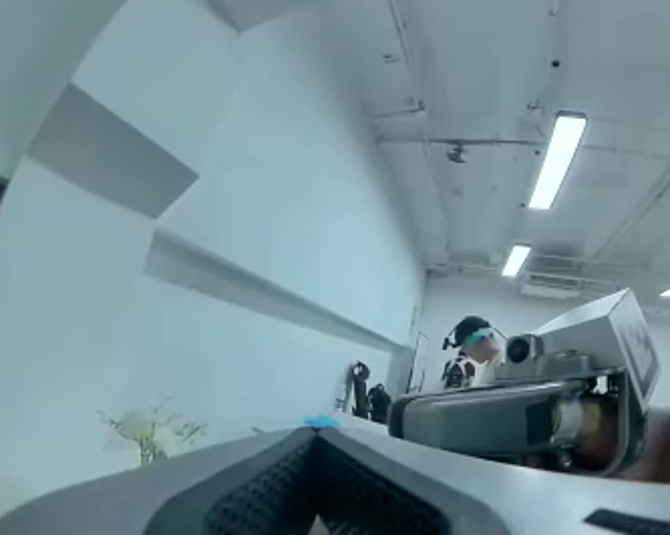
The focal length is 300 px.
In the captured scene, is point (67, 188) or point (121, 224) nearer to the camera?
point (67, 188)

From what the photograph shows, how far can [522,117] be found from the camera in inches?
87.42

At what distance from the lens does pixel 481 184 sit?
3.29 metres

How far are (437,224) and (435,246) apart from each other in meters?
0.71

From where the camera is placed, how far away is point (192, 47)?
2.295 ft

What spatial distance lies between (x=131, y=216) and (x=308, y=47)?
1459 mm

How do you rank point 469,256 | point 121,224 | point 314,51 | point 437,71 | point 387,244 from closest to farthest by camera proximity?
point 121,224 → point 314,51 → point 437,71 → point 387,244 → point 469,256

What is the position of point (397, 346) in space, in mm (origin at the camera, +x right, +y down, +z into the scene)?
(898, 1129, 4218)

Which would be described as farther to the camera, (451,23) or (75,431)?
(451,23)

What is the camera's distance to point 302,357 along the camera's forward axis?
2077 millimetres

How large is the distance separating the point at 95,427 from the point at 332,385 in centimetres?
214.1

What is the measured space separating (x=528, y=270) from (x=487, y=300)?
0.86 meters

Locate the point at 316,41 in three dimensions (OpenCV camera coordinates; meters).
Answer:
(-0.093, -1.396, 1.645)

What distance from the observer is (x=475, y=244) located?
15.051 feet

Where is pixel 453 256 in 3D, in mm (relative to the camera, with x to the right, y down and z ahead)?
(2036, -202, 5079)

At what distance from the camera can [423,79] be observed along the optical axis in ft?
7.04

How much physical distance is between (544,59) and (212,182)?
2351 mm

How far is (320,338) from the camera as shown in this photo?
2.31 m

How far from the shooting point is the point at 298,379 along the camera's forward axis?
2051 millimetres

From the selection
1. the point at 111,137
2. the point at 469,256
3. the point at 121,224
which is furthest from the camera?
the point at 469,256

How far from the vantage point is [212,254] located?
1.09m

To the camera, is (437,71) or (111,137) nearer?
(111,137)

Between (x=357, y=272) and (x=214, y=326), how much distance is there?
4.490 feet
